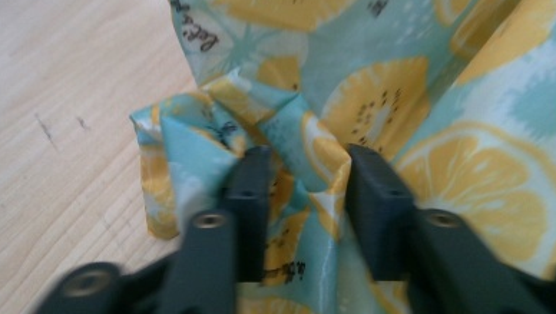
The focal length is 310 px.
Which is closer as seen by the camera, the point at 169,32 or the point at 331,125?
the point at 331,125

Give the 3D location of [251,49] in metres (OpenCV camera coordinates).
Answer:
(-0.008, -0.032, 0.091)

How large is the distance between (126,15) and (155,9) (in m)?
0.024

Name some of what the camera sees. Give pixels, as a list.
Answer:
- cloth (403,89)

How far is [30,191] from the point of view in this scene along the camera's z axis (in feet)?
0.590

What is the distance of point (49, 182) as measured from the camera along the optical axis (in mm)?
179

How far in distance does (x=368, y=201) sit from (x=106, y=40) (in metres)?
0.221

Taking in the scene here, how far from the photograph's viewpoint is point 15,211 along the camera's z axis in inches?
6.96

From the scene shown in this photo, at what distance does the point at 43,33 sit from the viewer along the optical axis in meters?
0.243

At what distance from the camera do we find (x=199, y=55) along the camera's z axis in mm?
95

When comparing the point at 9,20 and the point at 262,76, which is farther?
the point at 9,20

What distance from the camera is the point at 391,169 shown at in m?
0.087

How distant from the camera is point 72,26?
0.237 meters

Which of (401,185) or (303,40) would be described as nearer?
(401,185)

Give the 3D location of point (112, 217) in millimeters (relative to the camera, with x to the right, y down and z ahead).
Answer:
(-85, 31, 158)

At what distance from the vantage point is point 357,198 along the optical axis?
0.088 m

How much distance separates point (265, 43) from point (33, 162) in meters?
0.179

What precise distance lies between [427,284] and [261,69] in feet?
0.233
